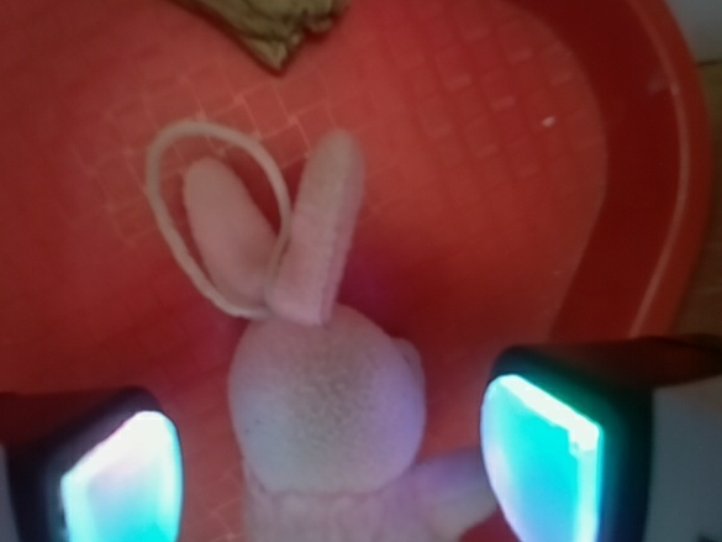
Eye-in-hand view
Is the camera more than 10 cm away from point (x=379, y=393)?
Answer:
no
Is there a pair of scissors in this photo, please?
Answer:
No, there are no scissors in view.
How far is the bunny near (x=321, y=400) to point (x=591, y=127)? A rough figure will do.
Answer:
~9 cm
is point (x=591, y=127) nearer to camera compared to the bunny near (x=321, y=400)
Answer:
no
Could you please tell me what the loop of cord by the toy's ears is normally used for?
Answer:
Hanging the toy up
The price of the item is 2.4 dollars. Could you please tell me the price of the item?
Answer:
2.4 dollars
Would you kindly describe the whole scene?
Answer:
A pale, plush rabbit with long ears and a loop of cord lies in a red container with a textured base. Two gripper fingers with glowing blue-green tips reach in from the lower left and right. Part of an olive-yellow object is visible at the top edge.
